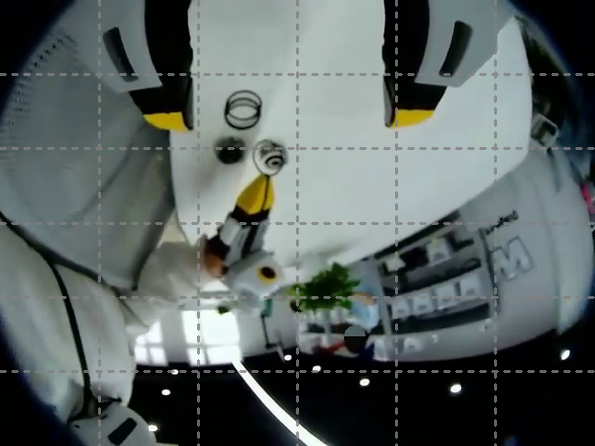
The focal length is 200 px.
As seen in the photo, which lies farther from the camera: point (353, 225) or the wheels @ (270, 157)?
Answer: Point (353, 225).
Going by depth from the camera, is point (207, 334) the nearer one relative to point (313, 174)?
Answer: No.
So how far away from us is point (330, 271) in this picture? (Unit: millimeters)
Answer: 916 mm.
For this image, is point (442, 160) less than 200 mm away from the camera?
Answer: No.
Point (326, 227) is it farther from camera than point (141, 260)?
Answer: Yes.
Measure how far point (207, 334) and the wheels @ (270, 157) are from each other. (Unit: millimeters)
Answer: 5138 mm.
